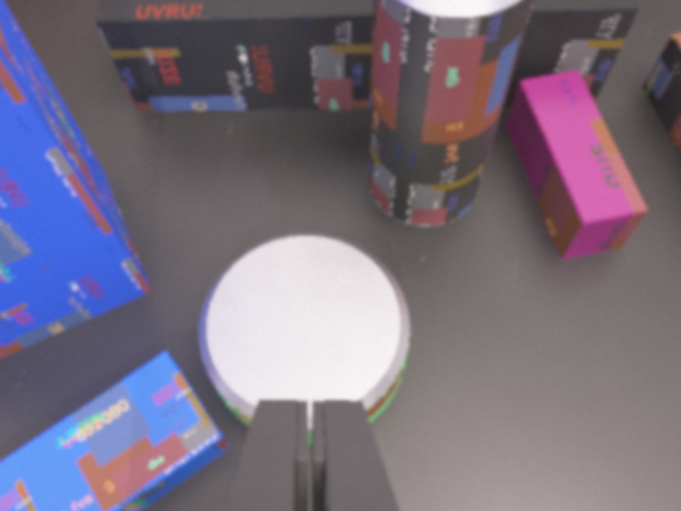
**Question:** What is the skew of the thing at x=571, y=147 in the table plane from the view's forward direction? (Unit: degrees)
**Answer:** 9°

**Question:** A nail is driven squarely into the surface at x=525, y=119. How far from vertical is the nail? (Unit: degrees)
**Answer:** 89°

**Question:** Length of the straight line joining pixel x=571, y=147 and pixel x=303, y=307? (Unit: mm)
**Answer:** 139 mm

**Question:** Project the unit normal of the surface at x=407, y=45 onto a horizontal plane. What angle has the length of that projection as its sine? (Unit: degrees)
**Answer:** 90°

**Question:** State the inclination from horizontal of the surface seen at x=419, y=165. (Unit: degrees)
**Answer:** 90°

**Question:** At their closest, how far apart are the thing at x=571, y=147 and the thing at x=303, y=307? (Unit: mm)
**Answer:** 81 mm

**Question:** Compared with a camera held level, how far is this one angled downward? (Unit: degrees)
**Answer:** 62°

